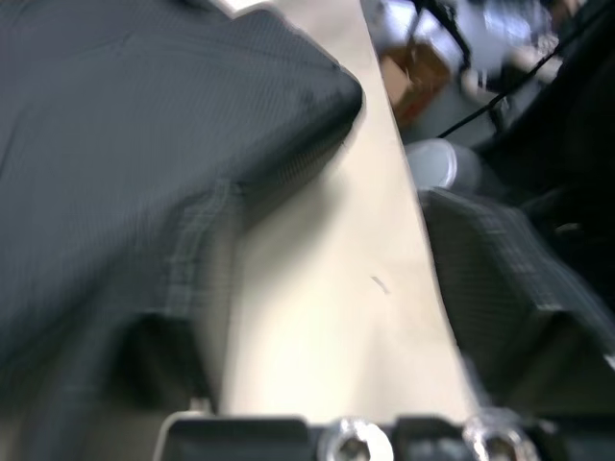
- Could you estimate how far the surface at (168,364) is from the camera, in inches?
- approximately 2.4 in
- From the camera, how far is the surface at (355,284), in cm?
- approximately 16.7 cm
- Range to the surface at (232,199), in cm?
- approximately 8.5 cm
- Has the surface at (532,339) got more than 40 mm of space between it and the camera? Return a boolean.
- true
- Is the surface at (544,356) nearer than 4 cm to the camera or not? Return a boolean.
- false
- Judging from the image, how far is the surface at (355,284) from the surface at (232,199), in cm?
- approximately 9.6 cm
